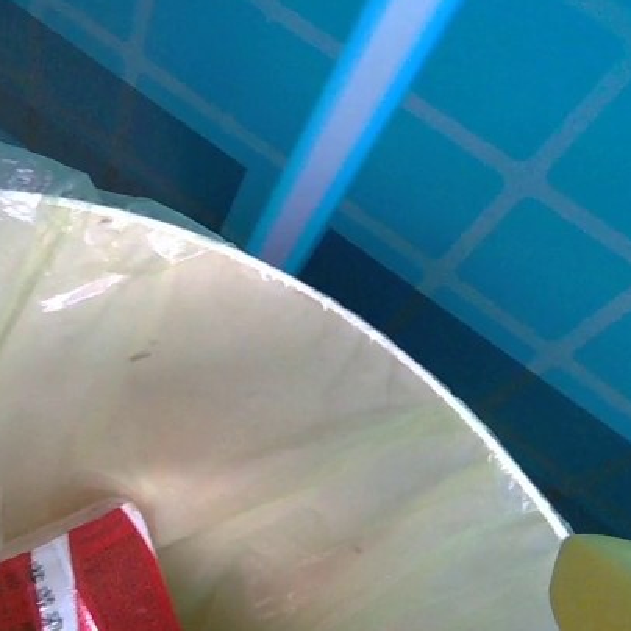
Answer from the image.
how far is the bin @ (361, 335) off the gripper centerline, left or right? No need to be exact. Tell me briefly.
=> Approximately 28 mm to the right.
